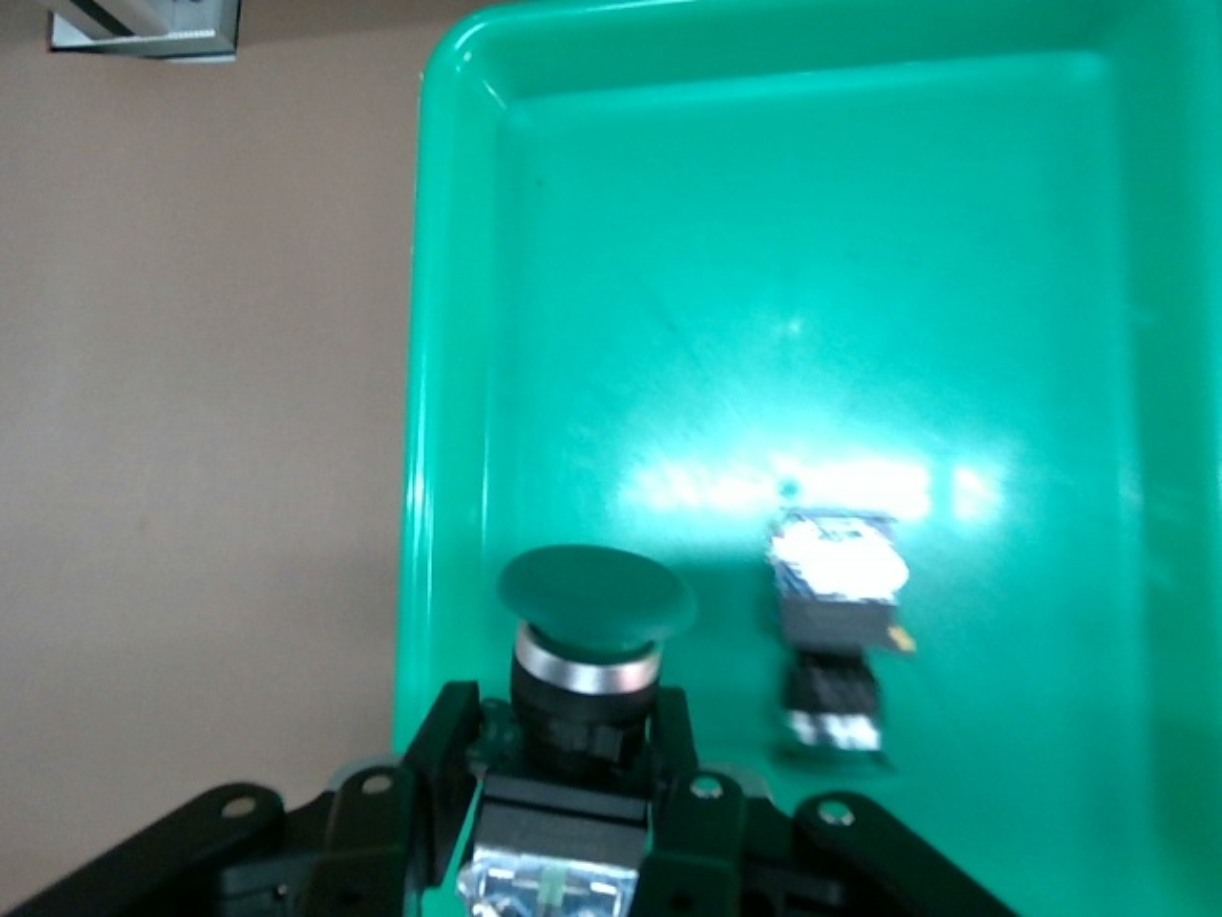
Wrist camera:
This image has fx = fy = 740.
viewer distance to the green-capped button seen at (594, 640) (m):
0.136
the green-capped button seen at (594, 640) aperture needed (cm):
3.9
